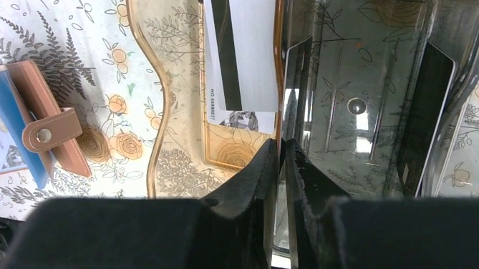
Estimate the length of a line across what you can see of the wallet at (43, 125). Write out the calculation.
Physical size: about 10.1 cm
Edges: (9, 64), (70, 171)
Apparent size = sqrt((70 - 9)^2 + (171 - 64)^2) = 123 px
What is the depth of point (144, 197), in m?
0.29
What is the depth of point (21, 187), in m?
0.34
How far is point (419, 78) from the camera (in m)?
0.18
